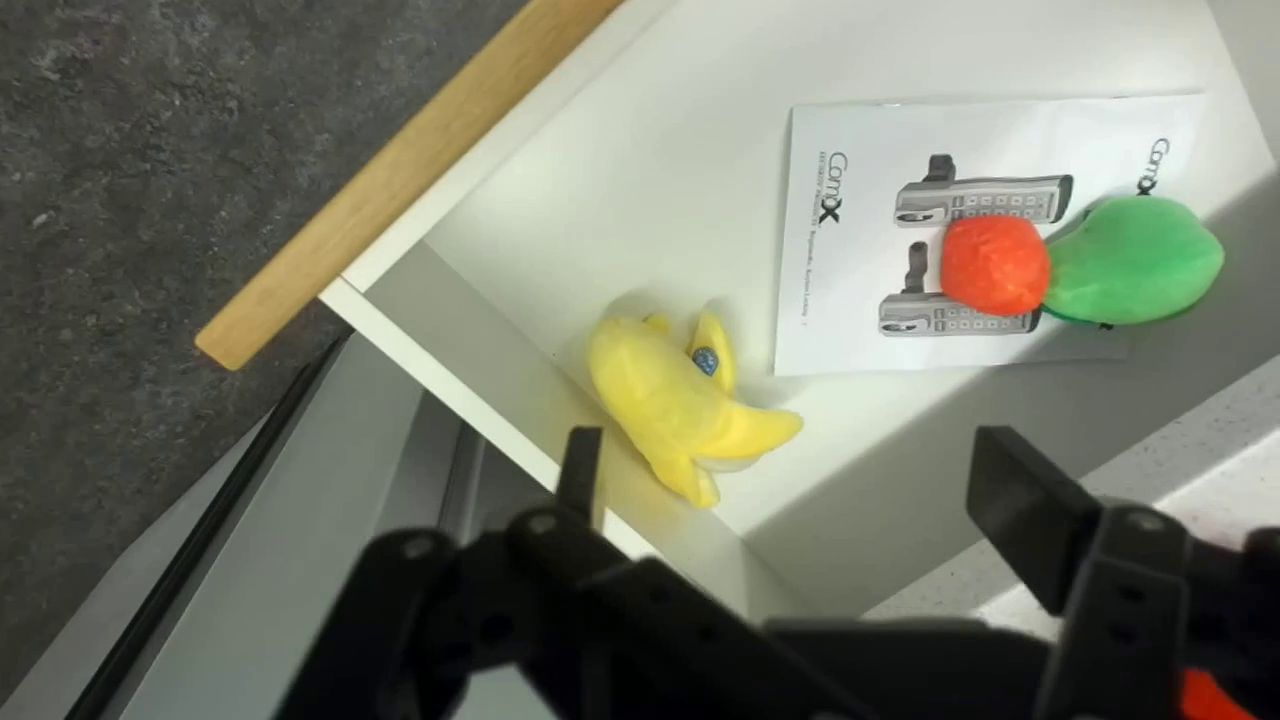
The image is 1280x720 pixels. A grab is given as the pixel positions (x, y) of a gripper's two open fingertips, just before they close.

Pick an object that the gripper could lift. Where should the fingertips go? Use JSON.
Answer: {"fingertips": [[909, 287], [1071, 224]]}

